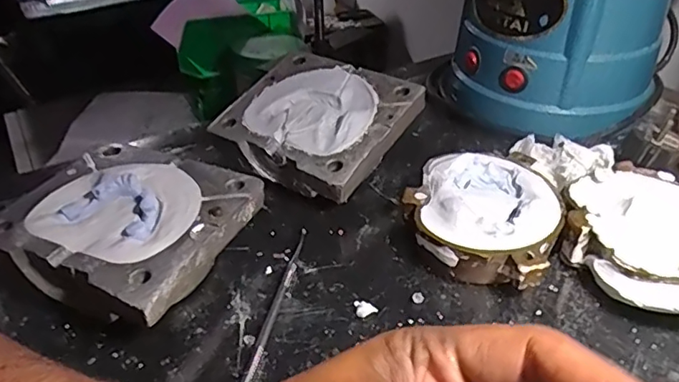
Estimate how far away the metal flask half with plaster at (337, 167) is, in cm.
41.9
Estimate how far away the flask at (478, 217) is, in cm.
34.9
